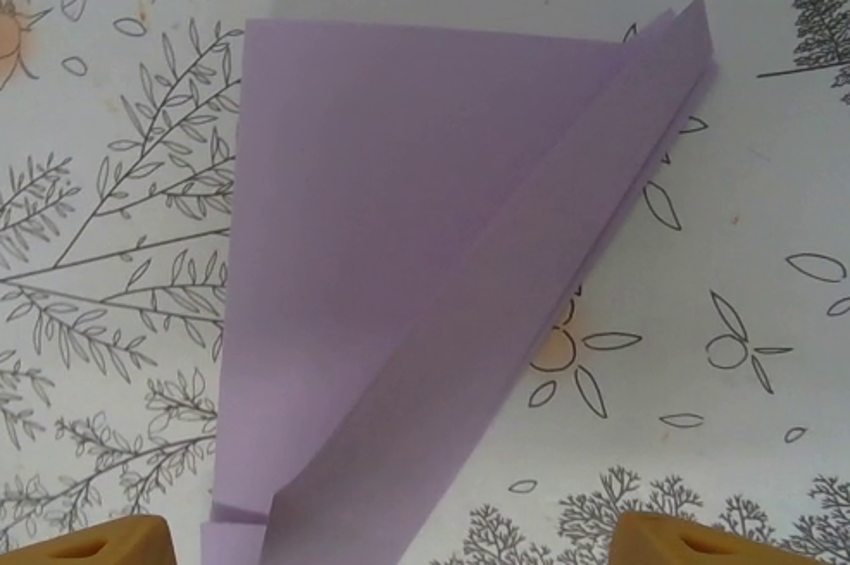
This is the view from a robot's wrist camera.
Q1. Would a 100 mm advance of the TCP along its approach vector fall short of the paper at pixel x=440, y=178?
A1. No

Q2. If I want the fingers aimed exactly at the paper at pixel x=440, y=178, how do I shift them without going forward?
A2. Right by 9 mm, up by 36 mm

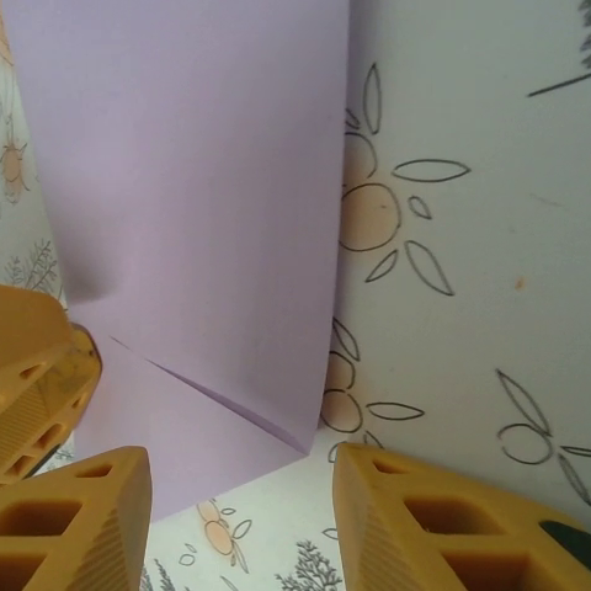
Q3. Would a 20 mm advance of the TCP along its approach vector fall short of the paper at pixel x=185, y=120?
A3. Yes

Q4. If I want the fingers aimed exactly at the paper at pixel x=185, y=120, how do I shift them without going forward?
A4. Left by 12 mm, up by 60 mm

